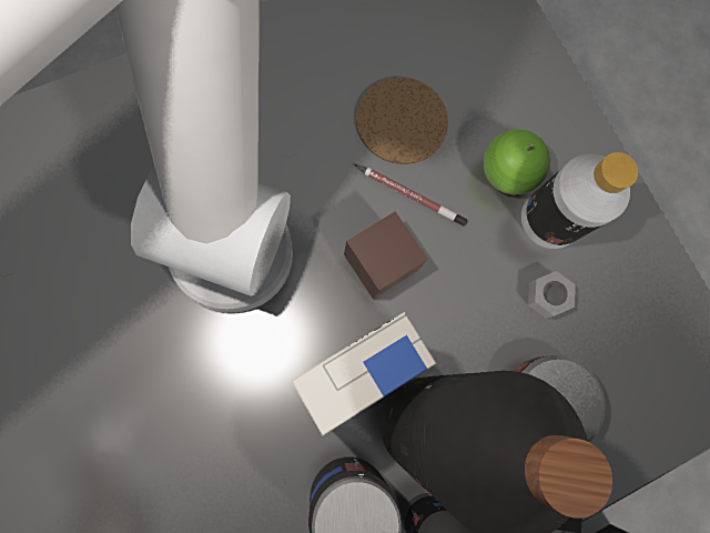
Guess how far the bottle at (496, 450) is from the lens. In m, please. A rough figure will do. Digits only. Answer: 0.26
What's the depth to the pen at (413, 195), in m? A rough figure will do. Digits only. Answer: 0.57
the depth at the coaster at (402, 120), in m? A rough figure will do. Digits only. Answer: 0.59
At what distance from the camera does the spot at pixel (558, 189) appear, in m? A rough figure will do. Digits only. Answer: 0.49
